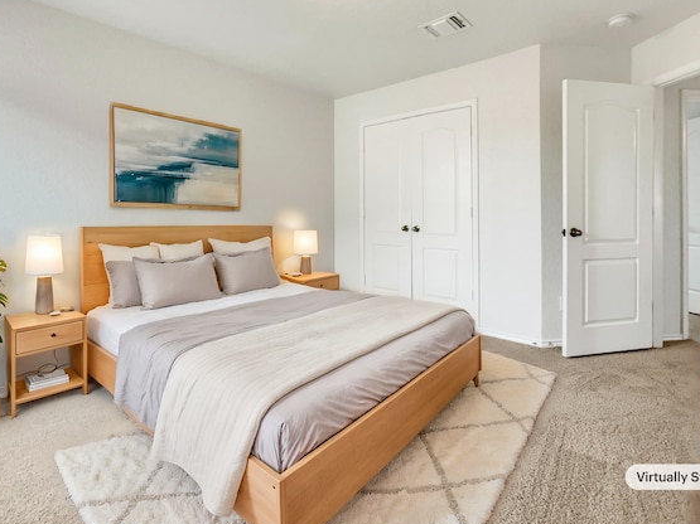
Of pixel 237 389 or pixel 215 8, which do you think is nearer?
pixel 237 389

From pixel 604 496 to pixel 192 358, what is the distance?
71.2 inches

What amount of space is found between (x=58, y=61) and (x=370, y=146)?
2.85 metres

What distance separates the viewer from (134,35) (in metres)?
3.08

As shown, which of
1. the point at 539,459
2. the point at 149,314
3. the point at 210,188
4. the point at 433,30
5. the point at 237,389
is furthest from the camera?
the point at 210,188

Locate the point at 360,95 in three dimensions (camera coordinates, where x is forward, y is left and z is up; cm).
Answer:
(454, -13, 198)

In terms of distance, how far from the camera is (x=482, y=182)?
12.0 feet

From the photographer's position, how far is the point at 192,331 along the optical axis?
204 cm

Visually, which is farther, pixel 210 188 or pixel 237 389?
pixel 210 188

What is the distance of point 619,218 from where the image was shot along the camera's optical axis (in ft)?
10.1

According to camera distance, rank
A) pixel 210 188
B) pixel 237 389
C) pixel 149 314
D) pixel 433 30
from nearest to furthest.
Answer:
pixel 237 389 → pixel 149 314 → pixel 433 30 → pixel 210 188

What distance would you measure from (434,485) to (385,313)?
101 centimetres

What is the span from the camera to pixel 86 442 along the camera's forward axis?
2050mm

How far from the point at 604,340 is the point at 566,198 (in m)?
1.23

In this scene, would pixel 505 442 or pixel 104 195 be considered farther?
pixel 104 195

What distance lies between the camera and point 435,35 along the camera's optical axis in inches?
121

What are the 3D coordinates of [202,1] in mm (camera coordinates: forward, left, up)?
(2605, 978, 1739)

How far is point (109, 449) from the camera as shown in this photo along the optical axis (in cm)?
197

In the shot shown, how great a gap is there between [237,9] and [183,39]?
0.72 m

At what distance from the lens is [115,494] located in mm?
1639

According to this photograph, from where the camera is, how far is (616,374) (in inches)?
107

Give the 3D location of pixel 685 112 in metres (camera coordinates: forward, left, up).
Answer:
(3.25, -2.97, 1.32)

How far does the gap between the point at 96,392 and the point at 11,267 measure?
0.97m
